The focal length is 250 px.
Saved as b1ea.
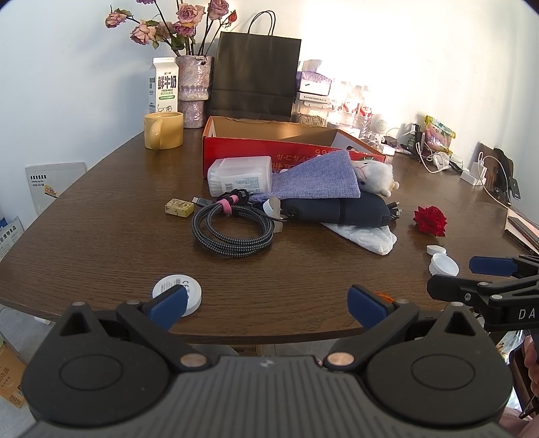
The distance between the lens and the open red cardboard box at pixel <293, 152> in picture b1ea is 15.6 inches.
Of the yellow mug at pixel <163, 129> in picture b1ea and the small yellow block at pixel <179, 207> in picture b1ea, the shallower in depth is the small yellow block.
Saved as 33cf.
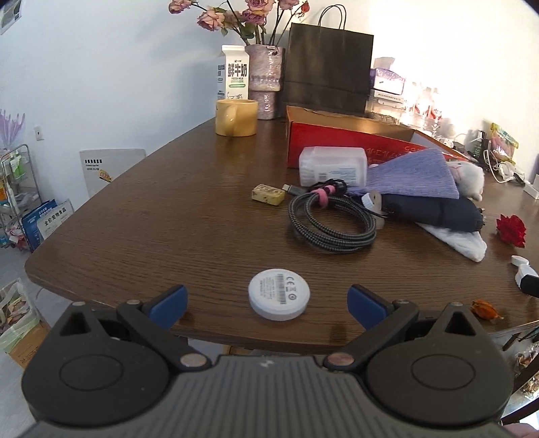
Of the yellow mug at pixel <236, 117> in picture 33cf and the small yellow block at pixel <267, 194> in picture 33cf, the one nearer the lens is the small yellow block.
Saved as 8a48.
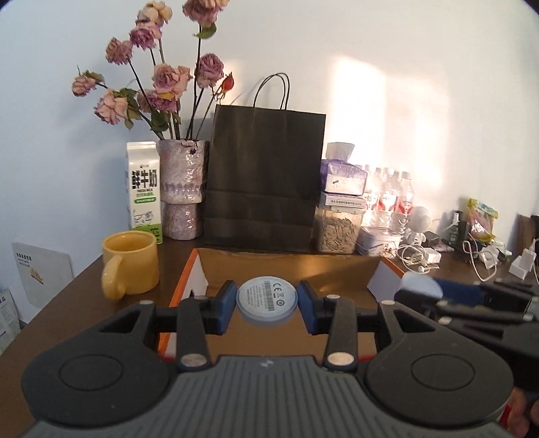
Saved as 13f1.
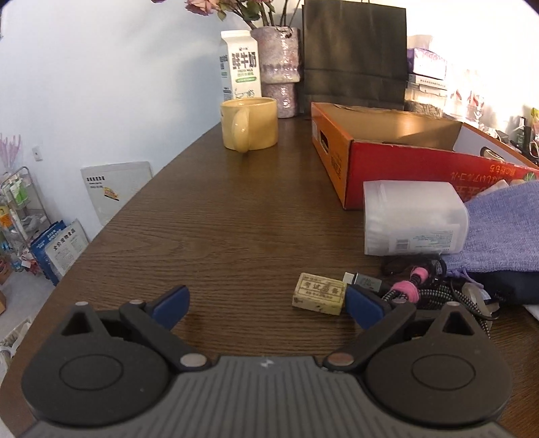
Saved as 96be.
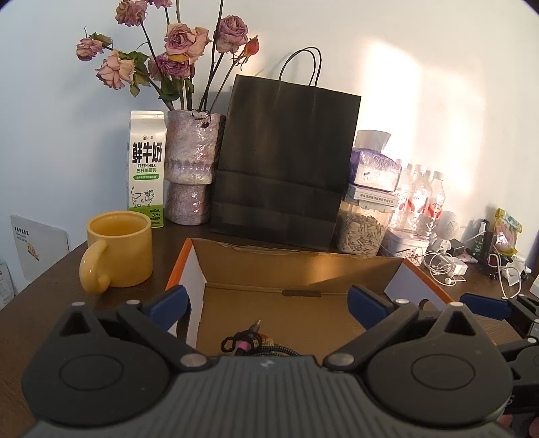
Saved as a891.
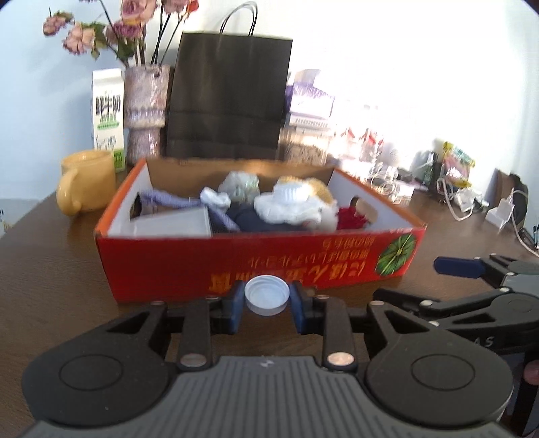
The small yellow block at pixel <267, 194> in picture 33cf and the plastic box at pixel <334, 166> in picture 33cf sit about 3.5 inches from each other.
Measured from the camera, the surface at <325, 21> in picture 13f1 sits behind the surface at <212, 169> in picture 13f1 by 3.7 inches.
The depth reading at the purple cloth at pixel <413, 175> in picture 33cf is 11.1 inches.
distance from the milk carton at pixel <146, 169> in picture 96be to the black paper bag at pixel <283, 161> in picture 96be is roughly 10.4 inches
